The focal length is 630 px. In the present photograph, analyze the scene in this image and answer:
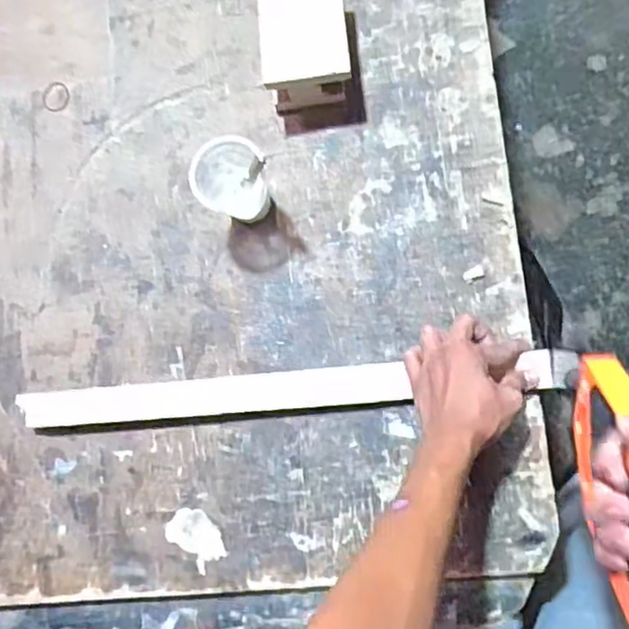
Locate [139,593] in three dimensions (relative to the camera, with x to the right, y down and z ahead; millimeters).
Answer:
(-180, 287, 647)

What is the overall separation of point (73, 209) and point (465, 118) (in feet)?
1.417

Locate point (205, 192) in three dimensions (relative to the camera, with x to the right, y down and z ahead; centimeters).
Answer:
(-10.5, -11.7, 60.7)

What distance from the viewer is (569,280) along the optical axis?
1.339m

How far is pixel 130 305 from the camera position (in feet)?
2.218

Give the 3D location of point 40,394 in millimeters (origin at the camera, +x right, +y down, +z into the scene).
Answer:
(-291, 85, 669)

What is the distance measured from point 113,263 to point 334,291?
244 mm

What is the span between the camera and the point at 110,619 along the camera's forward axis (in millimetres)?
662

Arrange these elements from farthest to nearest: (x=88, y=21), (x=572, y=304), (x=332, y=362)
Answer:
(x=572, y=304) → (x=88, y=21) → (x=332, y=362)

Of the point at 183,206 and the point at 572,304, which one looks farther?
the point at 572,304

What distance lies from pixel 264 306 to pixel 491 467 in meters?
0.278

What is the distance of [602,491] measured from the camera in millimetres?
400

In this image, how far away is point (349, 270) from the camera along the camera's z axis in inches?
25.71

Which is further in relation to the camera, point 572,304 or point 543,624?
point 572,304

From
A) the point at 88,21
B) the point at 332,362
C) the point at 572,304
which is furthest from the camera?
the point at 572,304

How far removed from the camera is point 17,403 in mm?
667

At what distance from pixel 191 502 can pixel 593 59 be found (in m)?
1.283

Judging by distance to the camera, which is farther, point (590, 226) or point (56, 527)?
point (590, 226)

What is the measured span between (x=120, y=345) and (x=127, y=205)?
0.152 m

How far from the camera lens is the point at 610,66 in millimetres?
1370

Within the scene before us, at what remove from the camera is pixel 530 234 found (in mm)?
1374

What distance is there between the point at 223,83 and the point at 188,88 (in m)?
0.040

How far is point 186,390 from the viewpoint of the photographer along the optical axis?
65.9 centimetres
